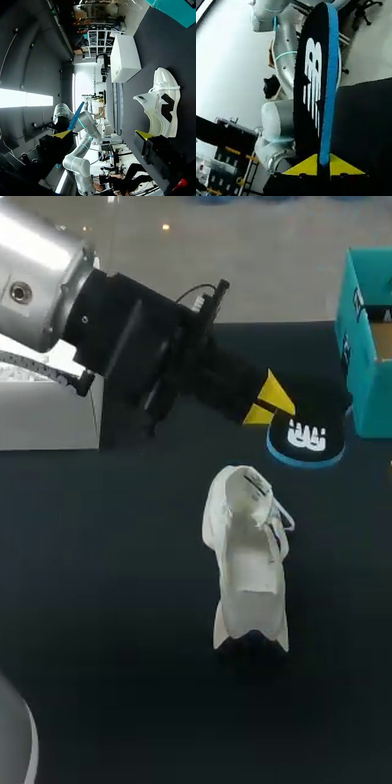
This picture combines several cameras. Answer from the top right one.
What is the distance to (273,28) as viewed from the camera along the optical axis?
0.59 m

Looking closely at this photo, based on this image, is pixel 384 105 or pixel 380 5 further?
pixel 380 5

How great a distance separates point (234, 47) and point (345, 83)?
1.95 metres

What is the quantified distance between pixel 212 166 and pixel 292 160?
260.6 cm

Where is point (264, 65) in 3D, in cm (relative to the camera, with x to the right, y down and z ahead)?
(-50.9, -55.0, 315.2)

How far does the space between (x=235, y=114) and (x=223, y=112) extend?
198mm

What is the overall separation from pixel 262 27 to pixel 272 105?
0.27 metres

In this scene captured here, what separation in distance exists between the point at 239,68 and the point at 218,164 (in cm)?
158.3

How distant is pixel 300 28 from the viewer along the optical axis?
3141 millimetres

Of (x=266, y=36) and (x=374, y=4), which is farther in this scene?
(x=266, y=36)

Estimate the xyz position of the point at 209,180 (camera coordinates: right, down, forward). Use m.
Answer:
(-1.308, 1.236, 2.399)

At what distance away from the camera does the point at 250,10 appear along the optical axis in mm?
3085

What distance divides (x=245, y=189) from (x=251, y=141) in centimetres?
107.8

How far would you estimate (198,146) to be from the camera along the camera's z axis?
2798mm

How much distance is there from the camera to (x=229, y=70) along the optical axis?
2.99 m

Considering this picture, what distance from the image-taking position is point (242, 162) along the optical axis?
2.62 metres

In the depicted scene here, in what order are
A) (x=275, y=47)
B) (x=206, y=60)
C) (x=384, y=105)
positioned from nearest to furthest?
(x=275, y=47) < (x=384, y=105) < (x=206, y=60)

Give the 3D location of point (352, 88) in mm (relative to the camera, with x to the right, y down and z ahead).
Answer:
(287, -46, 877)

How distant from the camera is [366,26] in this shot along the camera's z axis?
2.67 metres

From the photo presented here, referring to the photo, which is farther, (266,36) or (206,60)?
(266,36)

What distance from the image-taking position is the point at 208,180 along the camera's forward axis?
2396 mm

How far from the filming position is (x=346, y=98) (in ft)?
2.93

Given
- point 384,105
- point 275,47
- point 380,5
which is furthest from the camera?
point 380,5
